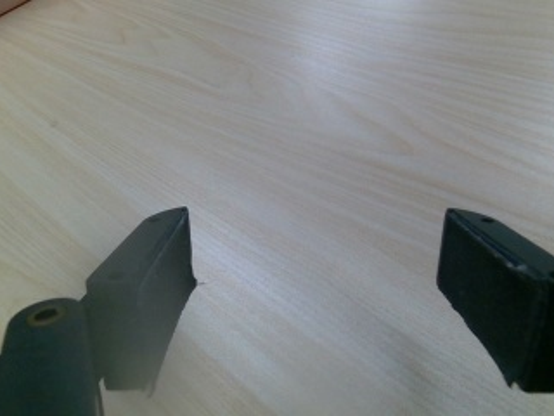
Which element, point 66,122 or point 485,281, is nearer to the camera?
point 485,281

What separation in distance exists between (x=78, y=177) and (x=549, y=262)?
21.9 cm

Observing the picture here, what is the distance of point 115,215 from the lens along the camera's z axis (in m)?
0.19

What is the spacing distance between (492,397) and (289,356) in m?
0.07

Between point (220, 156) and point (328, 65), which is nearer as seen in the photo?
point (220, 156)

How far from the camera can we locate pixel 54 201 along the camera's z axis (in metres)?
0.20

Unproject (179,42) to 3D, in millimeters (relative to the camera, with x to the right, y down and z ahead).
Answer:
(-74, -125, 283)

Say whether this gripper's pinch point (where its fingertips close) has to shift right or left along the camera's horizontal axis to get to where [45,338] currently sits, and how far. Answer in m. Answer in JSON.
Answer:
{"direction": "left", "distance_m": 0.046}

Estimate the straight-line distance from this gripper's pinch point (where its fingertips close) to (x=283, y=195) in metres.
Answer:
0.07

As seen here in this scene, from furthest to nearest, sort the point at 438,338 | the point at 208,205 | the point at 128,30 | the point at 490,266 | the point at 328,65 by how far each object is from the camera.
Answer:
the point at 128,30, the point at 328,65, the point at 208,205, the point at 438,338, the point at 490,266

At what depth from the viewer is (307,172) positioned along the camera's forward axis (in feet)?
0.62

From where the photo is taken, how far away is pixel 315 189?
0.18m

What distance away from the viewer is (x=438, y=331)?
0.14 m

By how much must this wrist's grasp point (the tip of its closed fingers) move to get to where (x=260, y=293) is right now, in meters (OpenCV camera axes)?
(-0.017, 0.029, 0.043)

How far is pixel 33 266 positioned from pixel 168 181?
2.97 inches

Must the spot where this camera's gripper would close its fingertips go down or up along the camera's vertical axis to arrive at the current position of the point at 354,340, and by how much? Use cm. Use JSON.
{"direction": "down", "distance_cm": 4.3}

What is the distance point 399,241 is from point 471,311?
7.6cm

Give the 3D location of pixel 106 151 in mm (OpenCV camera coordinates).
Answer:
(-100, -33, 222)

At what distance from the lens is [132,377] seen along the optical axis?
7.2 cm

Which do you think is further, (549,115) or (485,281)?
(549,115)

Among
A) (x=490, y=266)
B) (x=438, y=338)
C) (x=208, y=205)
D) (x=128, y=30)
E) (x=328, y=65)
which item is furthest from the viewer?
(x=128, y=30)

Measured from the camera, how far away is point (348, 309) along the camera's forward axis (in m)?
0.15

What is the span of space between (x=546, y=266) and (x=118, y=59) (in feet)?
0.98

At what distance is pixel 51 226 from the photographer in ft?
0.64

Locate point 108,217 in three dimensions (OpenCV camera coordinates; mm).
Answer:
(-86, 5, 192)

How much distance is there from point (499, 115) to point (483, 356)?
0.413 ft

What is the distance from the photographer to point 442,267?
0.315 feet
